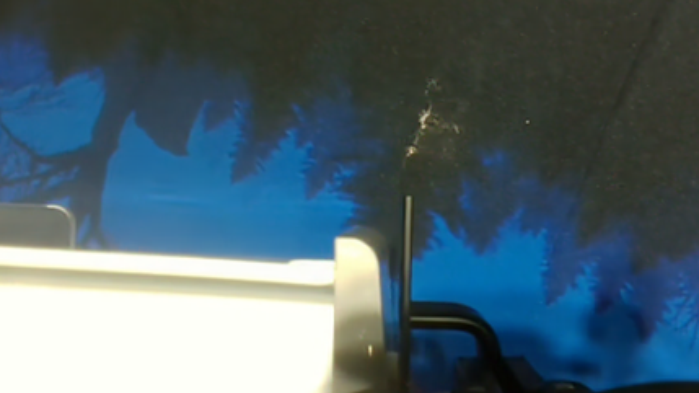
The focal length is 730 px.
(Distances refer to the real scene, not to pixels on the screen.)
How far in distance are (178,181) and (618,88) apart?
228mm

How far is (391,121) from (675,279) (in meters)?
0.161

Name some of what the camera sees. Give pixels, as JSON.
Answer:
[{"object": "handle", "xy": [408, 274]}]

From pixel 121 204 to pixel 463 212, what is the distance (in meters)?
0.176

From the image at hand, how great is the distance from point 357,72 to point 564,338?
16.9 cm

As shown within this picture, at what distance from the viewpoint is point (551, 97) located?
36.7 cm

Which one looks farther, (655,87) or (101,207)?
(101,207)

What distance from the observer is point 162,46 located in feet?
1.268

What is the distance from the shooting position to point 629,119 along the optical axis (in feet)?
1.190

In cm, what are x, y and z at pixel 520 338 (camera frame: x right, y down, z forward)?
(8.6, 7.1, 36.6)

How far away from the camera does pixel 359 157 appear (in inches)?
14.77

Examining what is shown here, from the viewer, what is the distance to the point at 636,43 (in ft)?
1.192

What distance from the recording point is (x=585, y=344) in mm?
363

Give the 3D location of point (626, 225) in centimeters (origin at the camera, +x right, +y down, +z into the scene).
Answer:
(13.7, 1.5, 36.2)

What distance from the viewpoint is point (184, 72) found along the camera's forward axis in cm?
38.5

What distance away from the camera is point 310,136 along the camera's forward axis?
1.240ft
